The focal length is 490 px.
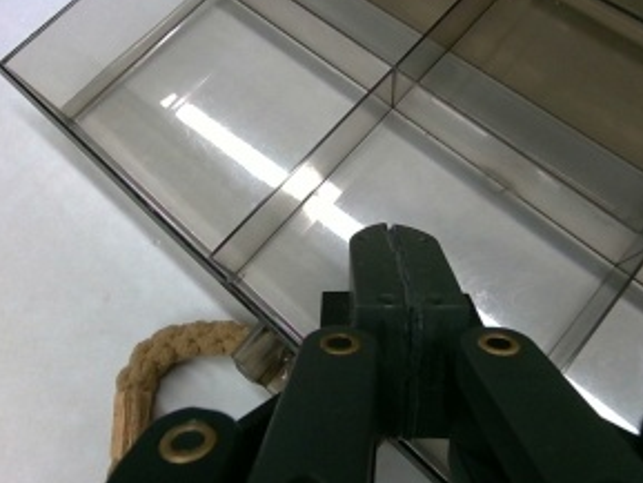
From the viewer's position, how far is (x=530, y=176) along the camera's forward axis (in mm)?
126

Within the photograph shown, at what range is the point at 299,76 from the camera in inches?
5.69

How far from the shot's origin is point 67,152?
5.70 inches

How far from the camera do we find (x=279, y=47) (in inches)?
5.85

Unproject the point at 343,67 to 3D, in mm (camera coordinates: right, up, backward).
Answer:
(7, 52, -144)

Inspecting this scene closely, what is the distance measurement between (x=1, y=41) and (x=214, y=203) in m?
0.098

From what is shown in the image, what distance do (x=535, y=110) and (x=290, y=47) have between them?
75mm

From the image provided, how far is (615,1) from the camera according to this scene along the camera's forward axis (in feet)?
0.305

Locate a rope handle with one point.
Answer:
(152, 372)

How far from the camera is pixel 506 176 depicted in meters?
0.127

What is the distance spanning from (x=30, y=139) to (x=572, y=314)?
0.159m

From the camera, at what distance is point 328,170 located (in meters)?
0.133

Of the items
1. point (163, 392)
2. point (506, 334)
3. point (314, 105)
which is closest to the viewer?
point (506, 334)

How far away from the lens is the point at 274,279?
125mm

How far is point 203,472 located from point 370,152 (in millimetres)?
99

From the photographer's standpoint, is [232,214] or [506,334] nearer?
[506,334]

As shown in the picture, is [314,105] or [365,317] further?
[314,105]

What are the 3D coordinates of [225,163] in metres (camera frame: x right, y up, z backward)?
(-0.027, 0.022, -0.138)
